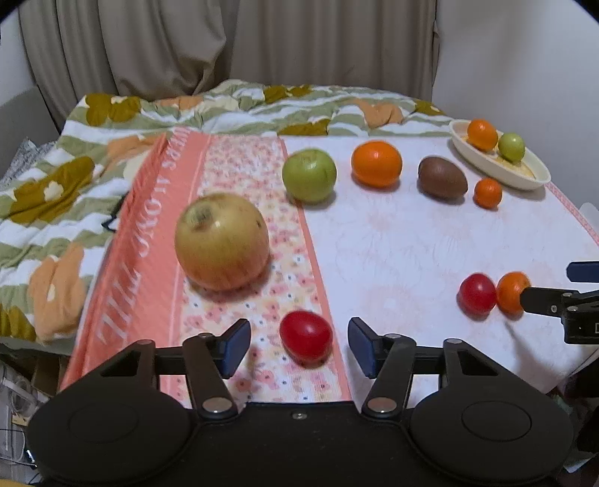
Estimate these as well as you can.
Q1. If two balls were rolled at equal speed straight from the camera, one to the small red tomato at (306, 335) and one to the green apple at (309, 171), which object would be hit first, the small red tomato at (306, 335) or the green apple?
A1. the small red tomato

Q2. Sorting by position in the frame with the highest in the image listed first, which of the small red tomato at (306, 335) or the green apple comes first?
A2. the green apple

